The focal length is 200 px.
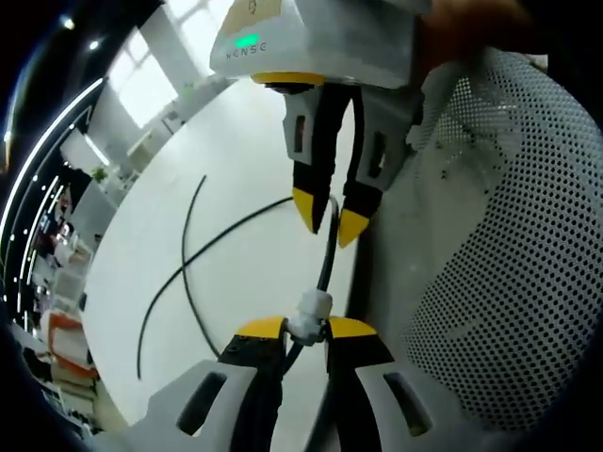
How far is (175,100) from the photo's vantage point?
217.7 centimetres

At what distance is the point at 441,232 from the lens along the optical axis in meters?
0.21

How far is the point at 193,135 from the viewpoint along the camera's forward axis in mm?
768

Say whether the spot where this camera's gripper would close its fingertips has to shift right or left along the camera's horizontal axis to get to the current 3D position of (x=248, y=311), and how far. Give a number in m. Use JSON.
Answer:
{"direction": "left", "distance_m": 0.076}

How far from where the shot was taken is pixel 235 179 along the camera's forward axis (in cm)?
40.5

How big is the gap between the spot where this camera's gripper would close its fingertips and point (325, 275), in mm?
31

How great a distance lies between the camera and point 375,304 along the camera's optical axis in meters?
0.20

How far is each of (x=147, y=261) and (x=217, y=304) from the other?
0.28 metres

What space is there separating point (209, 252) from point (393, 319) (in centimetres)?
29.2

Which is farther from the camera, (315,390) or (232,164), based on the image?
(232,164)

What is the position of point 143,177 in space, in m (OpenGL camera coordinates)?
(-0.829, 0.259, -0.756)

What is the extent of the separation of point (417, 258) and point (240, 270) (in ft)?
0.78

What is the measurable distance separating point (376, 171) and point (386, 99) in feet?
0.14

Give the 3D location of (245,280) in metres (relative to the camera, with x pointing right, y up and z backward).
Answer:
(-0.082, -0.072, -0.260)

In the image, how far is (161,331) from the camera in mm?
248

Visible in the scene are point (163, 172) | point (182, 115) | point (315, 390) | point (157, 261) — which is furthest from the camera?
point (182, 115)

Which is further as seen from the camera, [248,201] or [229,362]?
[248,201]

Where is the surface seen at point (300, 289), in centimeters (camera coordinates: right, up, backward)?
(-0.5, -7.4, -23.1)

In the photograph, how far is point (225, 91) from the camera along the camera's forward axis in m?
1.27

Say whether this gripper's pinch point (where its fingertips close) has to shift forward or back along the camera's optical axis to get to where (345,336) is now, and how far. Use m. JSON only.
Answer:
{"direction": "back", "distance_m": 0.032}

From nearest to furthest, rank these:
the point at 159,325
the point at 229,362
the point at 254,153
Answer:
the point at 229,362, the point at 159,325, the point at 254,153

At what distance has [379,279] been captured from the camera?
0.700 feet

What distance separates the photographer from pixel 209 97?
128.7 cm

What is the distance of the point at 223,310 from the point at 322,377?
15.8cm

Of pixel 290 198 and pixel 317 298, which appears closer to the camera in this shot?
pixel 317 298

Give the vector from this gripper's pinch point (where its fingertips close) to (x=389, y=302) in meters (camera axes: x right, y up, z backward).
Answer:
(0.090, -0.024, -0.079)

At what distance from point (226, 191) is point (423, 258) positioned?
14.71 inches
